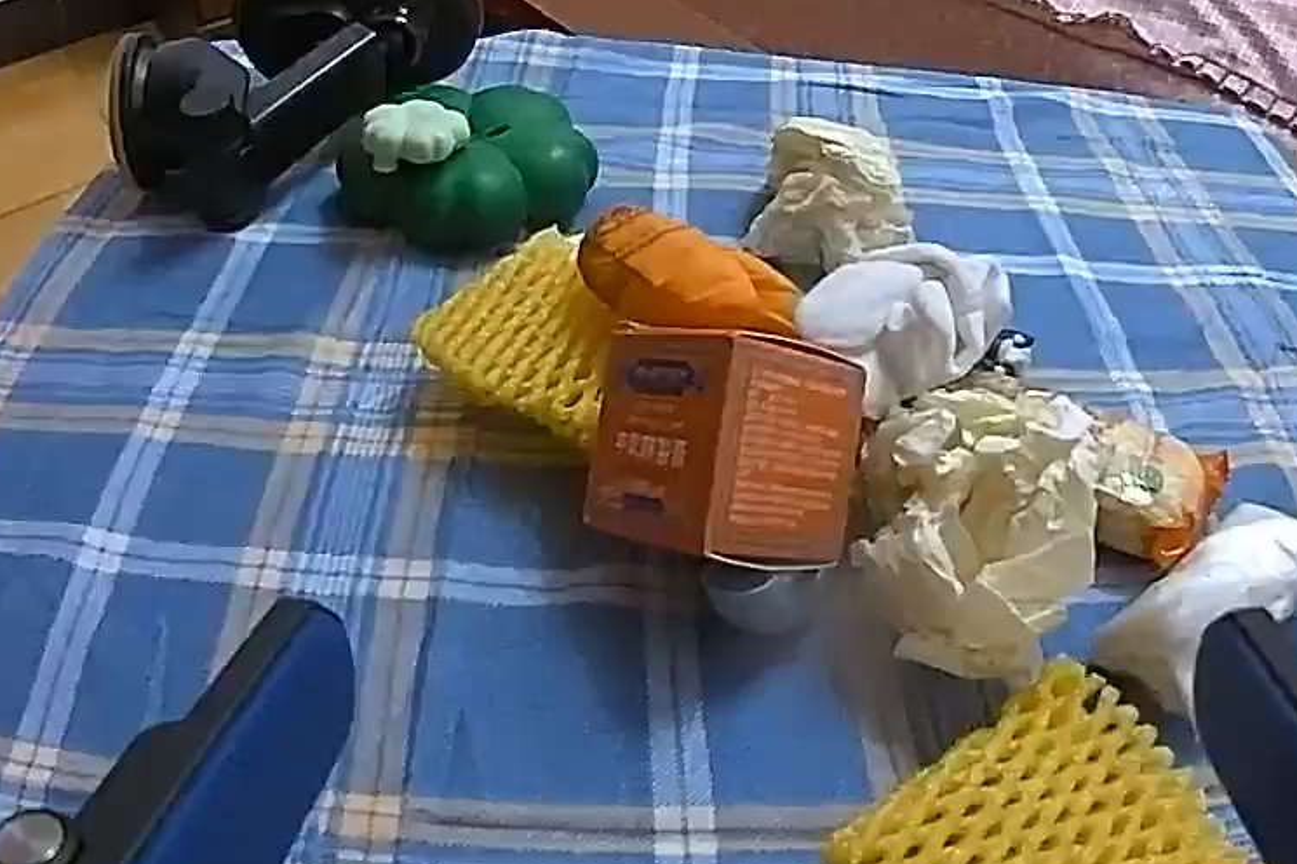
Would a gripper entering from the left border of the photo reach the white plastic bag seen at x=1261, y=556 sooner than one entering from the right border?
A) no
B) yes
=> A)
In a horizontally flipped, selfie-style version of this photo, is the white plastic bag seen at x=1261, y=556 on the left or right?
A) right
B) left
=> B)
